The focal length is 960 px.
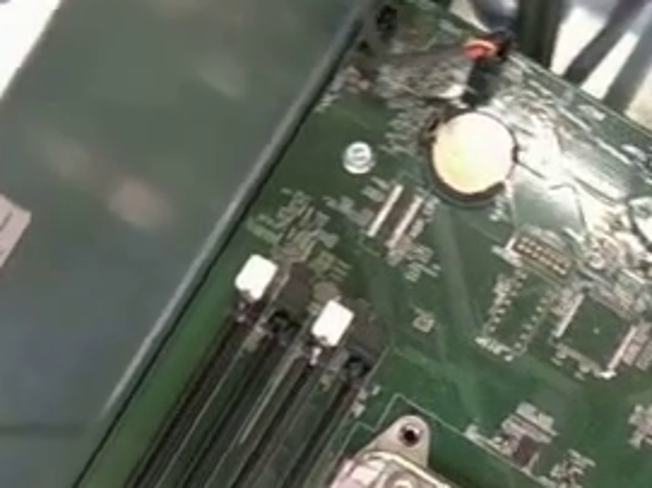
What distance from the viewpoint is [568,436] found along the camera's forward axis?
22.7cm

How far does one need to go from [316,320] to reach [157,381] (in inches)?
1.69

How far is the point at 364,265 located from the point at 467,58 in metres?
0.058

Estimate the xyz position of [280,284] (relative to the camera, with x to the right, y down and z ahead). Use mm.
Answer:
(-10, 10, 221)

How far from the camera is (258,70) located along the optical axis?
0.200 metres

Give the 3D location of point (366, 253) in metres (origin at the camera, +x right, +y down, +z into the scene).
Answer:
(0.010, 0.003, 0.238)

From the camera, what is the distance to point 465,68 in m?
0.246

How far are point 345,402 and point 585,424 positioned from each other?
5.9 cm

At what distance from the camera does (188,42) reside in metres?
0.158

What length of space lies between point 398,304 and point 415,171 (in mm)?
33

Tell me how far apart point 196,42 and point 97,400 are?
0.305 feet

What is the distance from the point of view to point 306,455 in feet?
0.739

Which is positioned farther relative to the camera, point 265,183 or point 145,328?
point 265,183

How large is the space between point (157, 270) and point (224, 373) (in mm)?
37

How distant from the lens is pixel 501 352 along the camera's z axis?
0.761ft

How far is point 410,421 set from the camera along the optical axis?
0.228 meters

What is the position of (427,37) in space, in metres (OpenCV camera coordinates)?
(0.025, -0.051, 0.248)

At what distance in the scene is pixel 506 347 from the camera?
0.761 ft

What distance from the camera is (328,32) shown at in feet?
0.759
